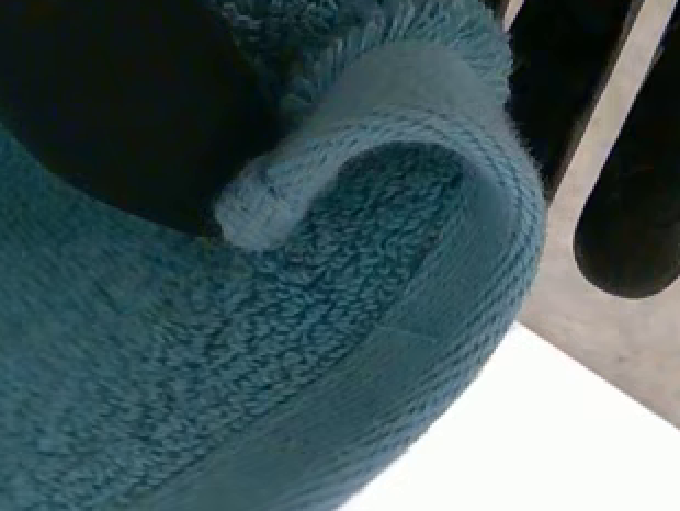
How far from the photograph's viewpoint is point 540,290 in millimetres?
613

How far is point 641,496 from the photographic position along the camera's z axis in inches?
19.35

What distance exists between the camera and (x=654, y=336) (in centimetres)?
59.3

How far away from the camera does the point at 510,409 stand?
19.85 inches
